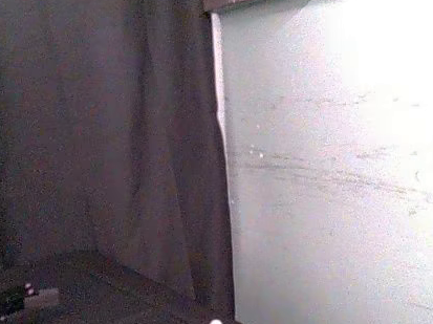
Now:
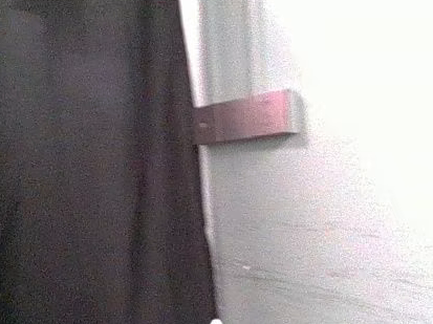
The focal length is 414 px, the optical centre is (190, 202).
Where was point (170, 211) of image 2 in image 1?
[176, 91]
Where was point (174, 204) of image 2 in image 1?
[181, 84]
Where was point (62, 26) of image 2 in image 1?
out of view
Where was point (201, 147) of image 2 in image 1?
[212, 13]
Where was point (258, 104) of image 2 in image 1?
out of view
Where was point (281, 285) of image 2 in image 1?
[300, 173]
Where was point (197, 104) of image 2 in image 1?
out of view
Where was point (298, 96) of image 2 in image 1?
out of view
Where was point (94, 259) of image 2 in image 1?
[92, 144]
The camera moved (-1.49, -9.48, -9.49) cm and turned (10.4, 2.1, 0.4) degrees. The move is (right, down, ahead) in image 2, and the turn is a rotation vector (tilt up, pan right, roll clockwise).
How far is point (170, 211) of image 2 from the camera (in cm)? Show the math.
Same point in image 1: (176, 91)
Lens distortion: small
Corrected for the turn = (176, 91) rotated by (-10.4, -2.1, -0.4) degrees = (161, 169)
Shift in y = 169 - 211 = -42 px
Pixels from centre = 169 - 202 = -33 px
Depth = (focal length · move down - pixels from centre · move ahead) / shift = (414 · (-9.48) - (-33) · (-9.49)) / (-42) = (-3924.72 - 313.17) / (-42) = -4237.89 / (-42) = 100.9 cm
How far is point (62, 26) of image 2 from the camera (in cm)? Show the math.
Same point in image 1: out of view, so can't triangulate
Estimated depth ≈ 86.9 cm
